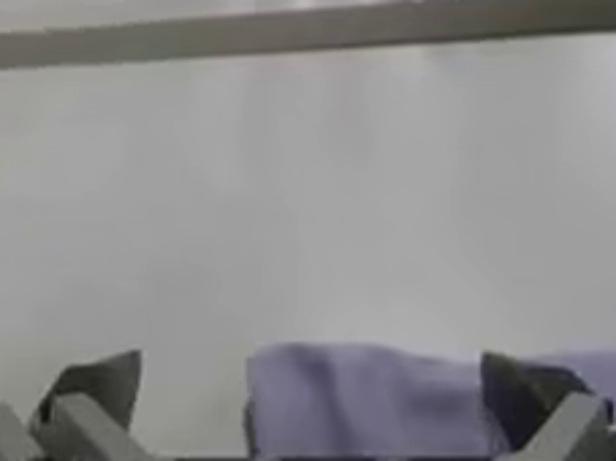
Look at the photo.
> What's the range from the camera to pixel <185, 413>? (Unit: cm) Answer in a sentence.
The camera is separated from pixel <185, 413> by 24.1 cm.
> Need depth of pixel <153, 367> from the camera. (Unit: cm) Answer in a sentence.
Pixel <153, 367> appears at a camera distance of 25.5 cm.
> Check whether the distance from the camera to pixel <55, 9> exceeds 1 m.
No.
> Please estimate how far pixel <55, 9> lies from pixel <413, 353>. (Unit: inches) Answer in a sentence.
A string stretched from pixel <55, 9> to pixel <413, 353> would measure 13.7 in.
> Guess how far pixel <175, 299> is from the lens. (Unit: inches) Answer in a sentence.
Along the camera's viewing axis, pixel <175, 299> is 11.0 in out.
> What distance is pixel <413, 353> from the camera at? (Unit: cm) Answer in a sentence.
Seen from the camera, pixel <413, 353> lies at a depth of 25.6 cm.
